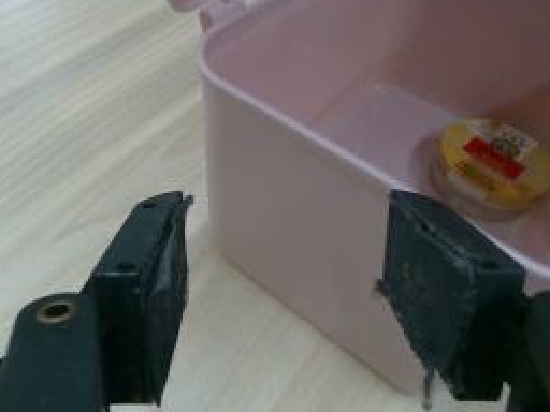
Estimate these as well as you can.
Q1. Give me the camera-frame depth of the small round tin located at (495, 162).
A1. It's roughly 313 millimeters from the lens.

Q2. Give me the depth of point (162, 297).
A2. It's roughly 82 millimeters from the lens.

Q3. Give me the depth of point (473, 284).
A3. It's roughly 74 millimeters from the lens.

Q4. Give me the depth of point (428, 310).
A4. It's roughly 89 millimeters from the lens.

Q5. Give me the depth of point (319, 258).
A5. It's roughly 201 millimeters from the lens.

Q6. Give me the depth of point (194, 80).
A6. It's roughly 358 millimeters from the lens.

